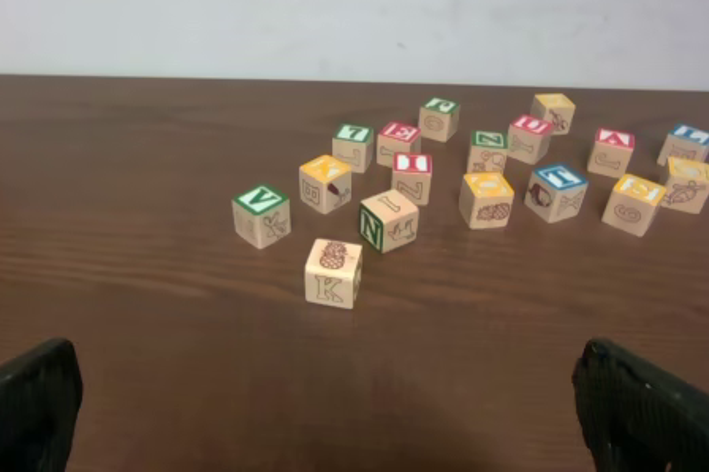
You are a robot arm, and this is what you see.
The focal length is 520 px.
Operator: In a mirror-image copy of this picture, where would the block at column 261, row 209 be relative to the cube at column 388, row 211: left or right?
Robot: right
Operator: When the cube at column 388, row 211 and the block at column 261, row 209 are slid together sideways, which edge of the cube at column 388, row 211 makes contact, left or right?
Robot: left
